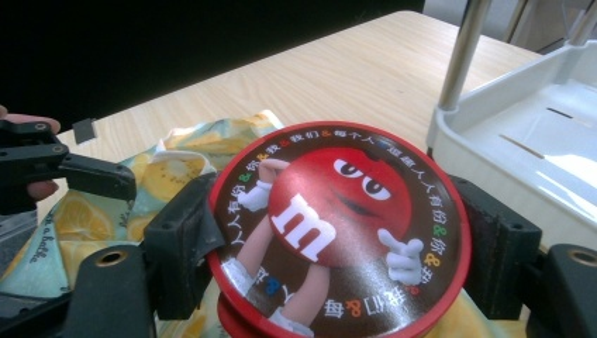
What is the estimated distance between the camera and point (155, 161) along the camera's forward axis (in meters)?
0.18

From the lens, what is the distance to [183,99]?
387 mm

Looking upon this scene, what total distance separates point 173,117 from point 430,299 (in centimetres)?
35.5

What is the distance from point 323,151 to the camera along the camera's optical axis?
3.56 inches

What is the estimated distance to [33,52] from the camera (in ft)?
1.50

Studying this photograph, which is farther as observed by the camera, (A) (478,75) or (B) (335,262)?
(A) (478,75)

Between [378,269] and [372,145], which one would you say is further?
[372,145]

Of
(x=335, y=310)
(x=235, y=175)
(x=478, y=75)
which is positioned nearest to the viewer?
(x=335, y=310)

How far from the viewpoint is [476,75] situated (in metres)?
0.38

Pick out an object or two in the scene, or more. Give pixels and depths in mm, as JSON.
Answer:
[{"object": "round red-lidded candy tin", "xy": [338, 230], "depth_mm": 75}]

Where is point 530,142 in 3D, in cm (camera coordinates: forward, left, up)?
(24.1, -18.4, 2.0)

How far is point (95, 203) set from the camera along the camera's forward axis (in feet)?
0.64

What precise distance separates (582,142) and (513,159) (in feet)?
0.20

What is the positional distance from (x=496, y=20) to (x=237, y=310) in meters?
2.48

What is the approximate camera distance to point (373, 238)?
7.4cm

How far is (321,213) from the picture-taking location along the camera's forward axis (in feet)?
0.26

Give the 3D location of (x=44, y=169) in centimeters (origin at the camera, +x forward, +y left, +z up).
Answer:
(17.0, 14.2, -0.1)

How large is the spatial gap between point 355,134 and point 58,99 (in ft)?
1.98
